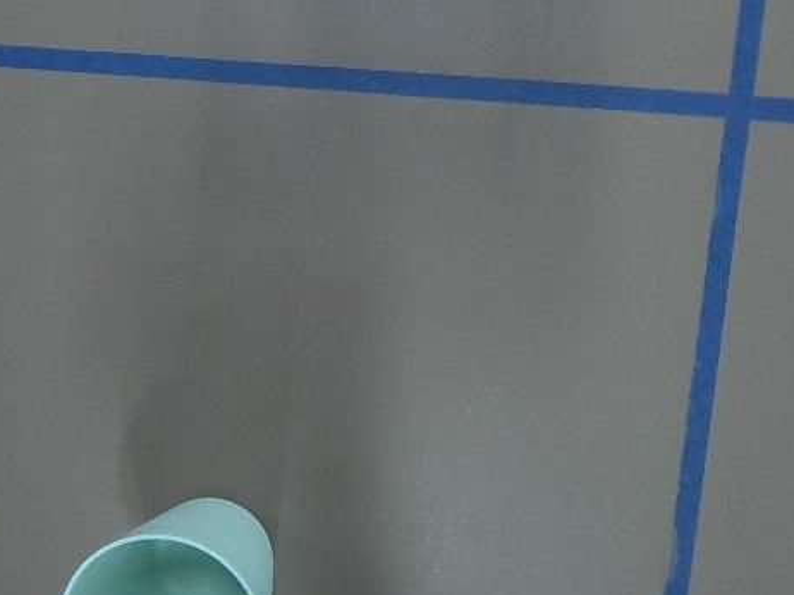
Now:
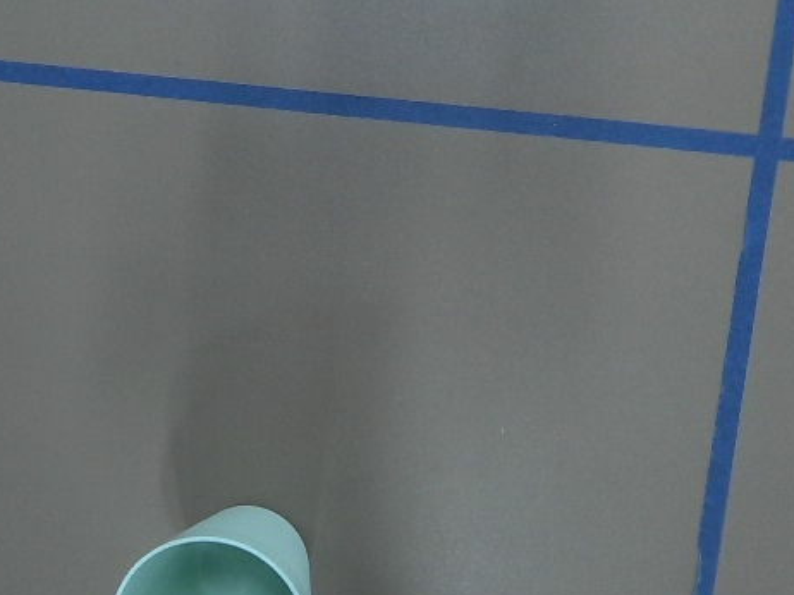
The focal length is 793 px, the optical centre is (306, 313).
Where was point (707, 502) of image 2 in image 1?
[683, 480]
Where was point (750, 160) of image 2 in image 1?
[721, 121]
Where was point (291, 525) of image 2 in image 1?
[253, 517]
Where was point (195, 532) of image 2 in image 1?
[145, 529]
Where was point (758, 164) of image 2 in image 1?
[729, 125]
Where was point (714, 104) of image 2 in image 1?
[681, 63]
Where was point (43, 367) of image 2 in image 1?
out of view
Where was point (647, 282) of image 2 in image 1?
[615, 253]
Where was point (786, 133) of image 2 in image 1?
[757, 91]
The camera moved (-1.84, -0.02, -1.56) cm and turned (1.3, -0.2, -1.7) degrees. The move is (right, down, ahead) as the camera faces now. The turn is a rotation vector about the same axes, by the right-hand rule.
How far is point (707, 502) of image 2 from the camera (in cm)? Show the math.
In image 1: (683, 480)
Lens distortion: small
Corrected for the turn = (683, 480) rotated by (-1.3, 0.2, 1.7) degrees = (683, 510)
Shift in x = 683 − 707 = -24 px
Pixels from centre = 683 − 306 = 377 px
Depth = (focal length × move right − pixels from centre × move ahead) ÷ shift = (793 × (-1.84) − 377 × (-1.56)) ÷ (-24) = (-1459.12 − (-588.12)) ÷ (-24) = -871 ÷ (-24) = 36.3 cm
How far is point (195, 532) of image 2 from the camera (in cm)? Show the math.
In image 1: (145, 529)
Lens distortion: small
Corrected for the turn = (145, 529) rotated by (-1.3, 0.2, 1.7) degrees = (140, 543)
Shift in x = 140 − 195 = -55 px
Pixels from centre = 140 − 306 = -166 px
Depth = (focal length × move right − pixels from centre × move ahead) ÷ shift = (793 × (-1.84) − (-166) × (-1.56)) ÷ (-55) = (-1459.12 − 258.96) ÷ (-55) = -1718.08 ÷ (-55) = 31.2 cm
